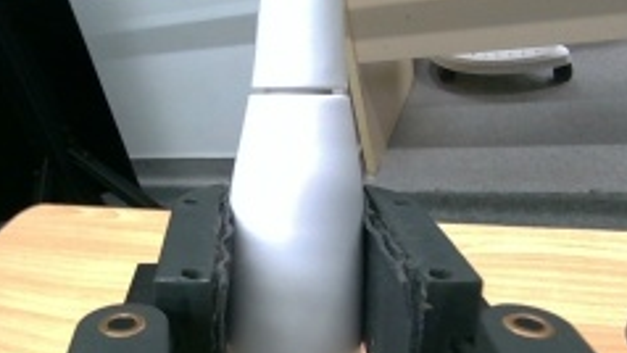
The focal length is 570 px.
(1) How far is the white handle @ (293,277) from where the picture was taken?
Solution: Maybe 0.09 m.
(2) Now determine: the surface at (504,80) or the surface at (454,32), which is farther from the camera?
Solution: The surface at (504,80), it's more distant.
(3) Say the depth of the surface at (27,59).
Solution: That's 1.32 m.
